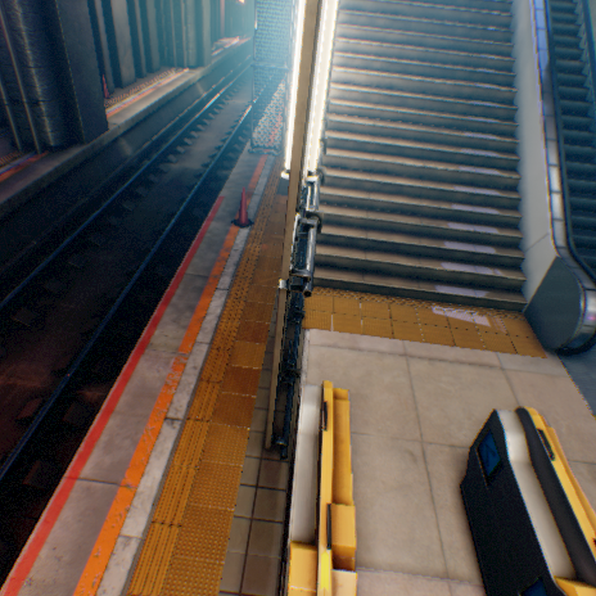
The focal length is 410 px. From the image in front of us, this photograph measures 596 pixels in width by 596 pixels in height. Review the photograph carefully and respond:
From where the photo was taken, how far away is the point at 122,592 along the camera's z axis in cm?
370

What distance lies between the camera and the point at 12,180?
9884 millimetres

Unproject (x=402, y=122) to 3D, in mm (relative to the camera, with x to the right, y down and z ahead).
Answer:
(2224, -3756, 8787)

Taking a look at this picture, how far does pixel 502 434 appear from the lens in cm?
403

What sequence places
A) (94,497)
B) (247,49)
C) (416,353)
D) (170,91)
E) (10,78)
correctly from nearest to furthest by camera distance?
(94,497) → (416,353) → (10,78) → (170,91) → (247,49)

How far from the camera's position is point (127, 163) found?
1389 centimetres

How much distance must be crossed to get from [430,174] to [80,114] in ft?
32.7

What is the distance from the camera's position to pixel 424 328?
23.0 ft

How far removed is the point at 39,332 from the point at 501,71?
1118 cm

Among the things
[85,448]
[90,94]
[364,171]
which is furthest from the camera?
[90,94]

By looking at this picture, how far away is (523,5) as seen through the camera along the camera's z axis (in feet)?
29.6

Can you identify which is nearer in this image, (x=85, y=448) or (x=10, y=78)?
(x=85, y=448)

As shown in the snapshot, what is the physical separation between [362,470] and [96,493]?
116 inches

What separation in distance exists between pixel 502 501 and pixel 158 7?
2744cm

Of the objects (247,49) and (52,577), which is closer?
(52,577)

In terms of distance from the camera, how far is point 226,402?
5426mm

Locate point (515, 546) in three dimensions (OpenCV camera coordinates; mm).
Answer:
(1870, 2139, 3611)

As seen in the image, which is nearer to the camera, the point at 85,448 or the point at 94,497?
the point at 94,497

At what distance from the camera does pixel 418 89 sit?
8.96m

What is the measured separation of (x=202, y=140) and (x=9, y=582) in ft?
53.9

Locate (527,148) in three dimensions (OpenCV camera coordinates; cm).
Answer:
(450, -295, 814)

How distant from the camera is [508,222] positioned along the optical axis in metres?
8.14

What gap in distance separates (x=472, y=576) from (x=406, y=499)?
879 millimetres
